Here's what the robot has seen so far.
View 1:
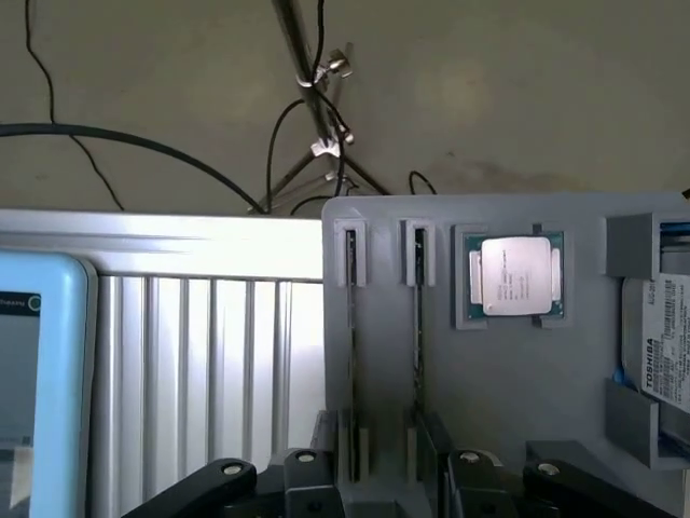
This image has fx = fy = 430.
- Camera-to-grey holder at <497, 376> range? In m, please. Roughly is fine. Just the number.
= 0.24
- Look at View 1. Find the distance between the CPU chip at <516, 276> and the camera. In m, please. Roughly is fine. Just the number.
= 0.23
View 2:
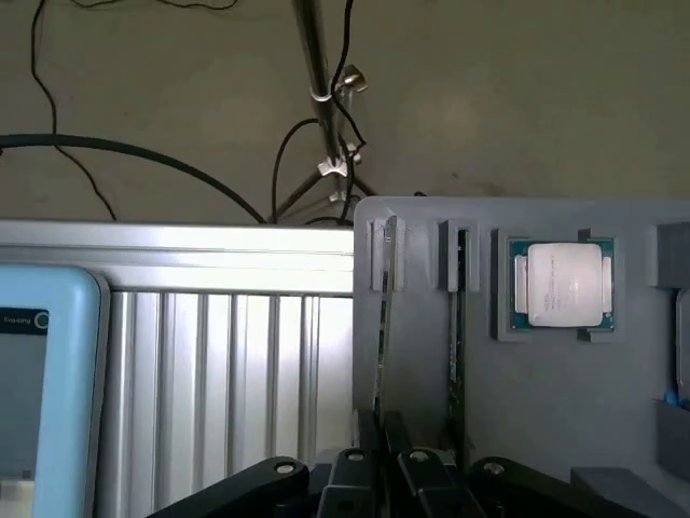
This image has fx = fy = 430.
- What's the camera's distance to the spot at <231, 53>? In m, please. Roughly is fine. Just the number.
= 1.11
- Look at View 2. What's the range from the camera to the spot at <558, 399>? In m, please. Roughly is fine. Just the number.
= 0.22
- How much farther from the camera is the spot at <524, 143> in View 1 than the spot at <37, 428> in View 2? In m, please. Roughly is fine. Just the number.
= 0.89
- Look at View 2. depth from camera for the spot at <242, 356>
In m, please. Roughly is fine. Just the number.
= 0.24
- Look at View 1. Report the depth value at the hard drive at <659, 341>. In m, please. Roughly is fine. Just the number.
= 0.21
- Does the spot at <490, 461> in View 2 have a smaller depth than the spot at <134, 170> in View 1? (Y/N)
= Y
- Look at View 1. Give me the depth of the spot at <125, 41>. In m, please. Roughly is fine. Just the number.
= 1.11
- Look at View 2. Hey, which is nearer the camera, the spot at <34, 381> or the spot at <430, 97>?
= spot at <34, 381>
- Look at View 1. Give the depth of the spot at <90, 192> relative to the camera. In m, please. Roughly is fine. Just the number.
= 1.11
